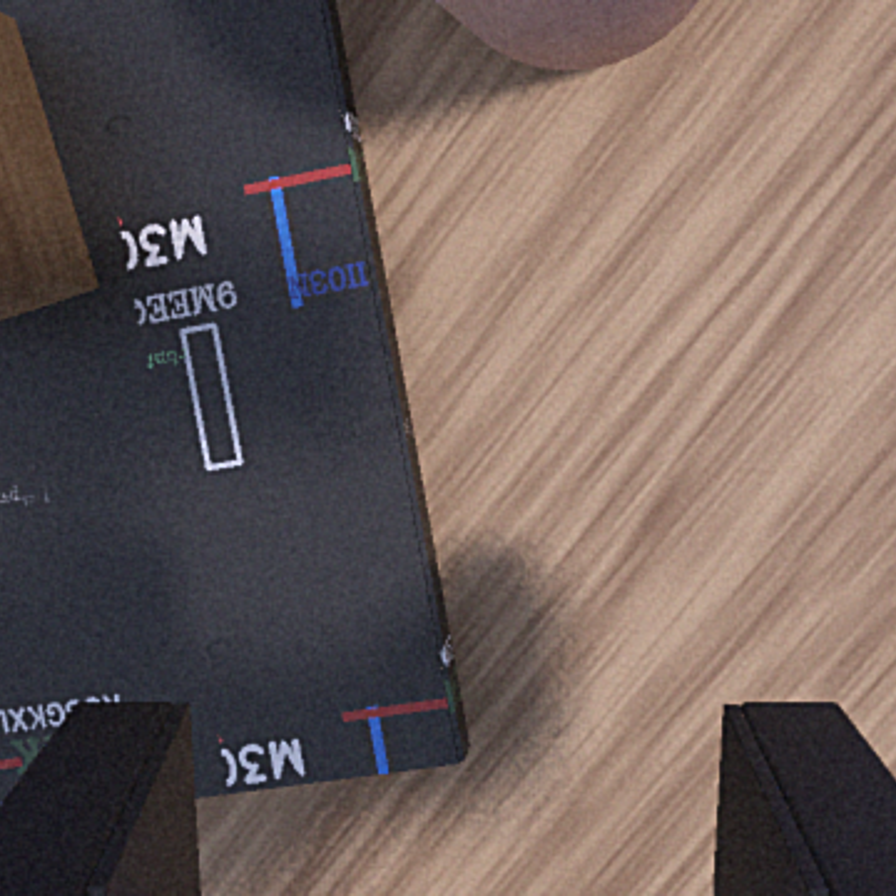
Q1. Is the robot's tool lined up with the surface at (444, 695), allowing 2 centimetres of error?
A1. no

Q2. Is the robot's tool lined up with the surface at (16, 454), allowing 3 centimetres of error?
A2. no

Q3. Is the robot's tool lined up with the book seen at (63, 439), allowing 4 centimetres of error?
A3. no

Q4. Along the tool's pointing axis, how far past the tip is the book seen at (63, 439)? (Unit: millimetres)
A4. 114 millimetres

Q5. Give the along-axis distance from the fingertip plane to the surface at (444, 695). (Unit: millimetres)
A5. 98 millimetres

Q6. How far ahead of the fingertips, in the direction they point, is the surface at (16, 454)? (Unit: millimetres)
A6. 115 millimetres

